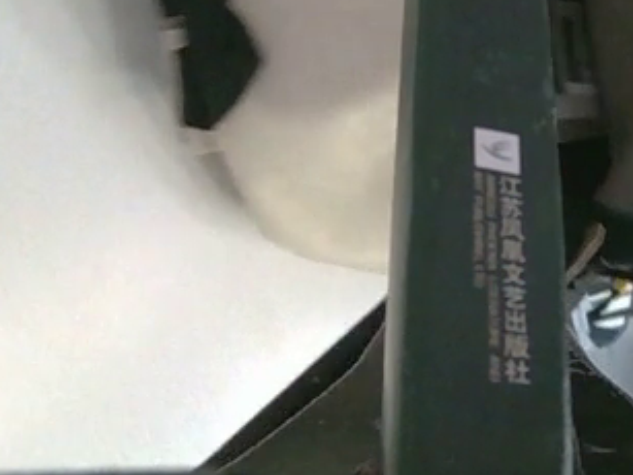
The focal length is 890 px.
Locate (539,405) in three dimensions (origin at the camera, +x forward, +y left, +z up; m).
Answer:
(0.065, -0.017, -0.013)

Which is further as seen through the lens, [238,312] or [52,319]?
[238,312]

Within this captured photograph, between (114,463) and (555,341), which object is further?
(114,463)

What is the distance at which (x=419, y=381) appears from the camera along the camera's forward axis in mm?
65

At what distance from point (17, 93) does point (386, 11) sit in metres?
0.132

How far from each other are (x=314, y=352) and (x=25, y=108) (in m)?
0.180

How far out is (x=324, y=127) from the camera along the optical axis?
340 millimetres

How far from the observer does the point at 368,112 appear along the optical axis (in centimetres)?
33.3

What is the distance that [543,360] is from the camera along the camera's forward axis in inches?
2.65

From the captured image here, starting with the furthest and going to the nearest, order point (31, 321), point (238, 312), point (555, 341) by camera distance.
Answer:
point (238, 312) → point (31, 321) → point (555, 341)

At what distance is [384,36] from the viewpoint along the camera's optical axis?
0.324 m

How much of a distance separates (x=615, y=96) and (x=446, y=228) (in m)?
0.305

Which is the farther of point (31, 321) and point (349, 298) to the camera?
point (349, 298)

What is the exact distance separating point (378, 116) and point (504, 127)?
0.259m

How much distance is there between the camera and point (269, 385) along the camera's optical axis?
0.427m

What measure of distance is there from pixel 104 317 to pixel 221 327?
0.058m

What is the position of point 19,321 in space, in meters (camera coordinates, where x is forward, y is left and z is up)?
(0.340, 0.102, -0.029)

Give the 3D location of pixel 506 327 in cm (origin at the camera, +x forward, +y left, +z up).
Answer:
(6.8, -1.5, -0.7)

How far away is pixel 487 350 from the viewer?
6.7 cm

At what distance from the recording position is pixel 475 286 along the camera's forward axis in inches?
2.72

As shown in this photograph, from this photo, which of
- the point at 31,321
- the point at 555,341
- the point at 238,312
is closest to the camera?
the point at 555,341

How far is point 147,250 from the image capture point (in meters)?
0.374
